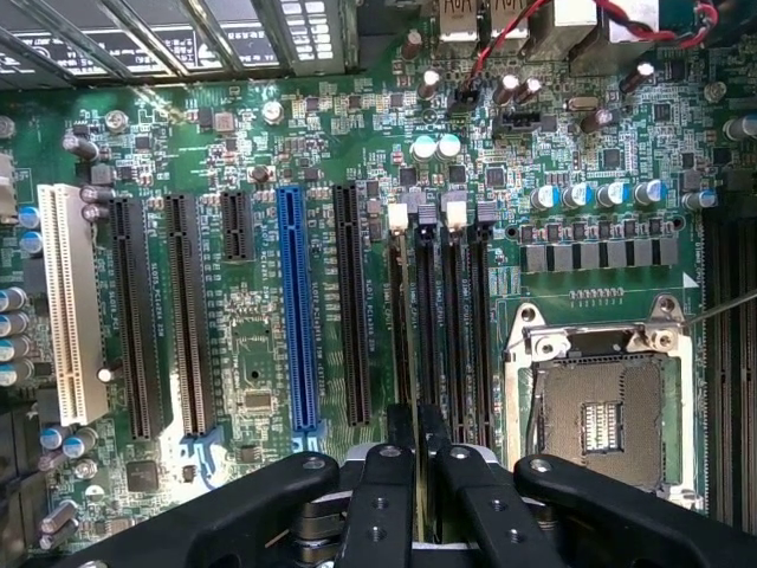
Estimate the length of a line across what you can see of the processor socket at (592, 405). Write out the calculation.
True span ≈ 7.9 cm
Opposite edges: (503, 411), (695, 400)
Span in the image = √((695 - 503)² + (411 - 400)²) = 192 px
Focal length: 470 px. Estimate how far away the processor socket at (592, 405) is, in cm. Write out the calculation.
Distance from the camera = focal length · true span / span in the image = 470 · 7.9 / 192 = 19.3 cm
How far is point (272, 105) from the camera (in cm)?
17.5
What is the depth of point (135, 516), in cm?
18.3
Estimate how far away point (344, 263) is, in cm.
17.6
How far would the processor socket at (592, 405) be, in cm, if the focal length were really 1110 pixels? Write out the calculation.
Distance from the camera = focal length · true span / span in the image = 1110 · 7.9 / 192 = 45.7 cm
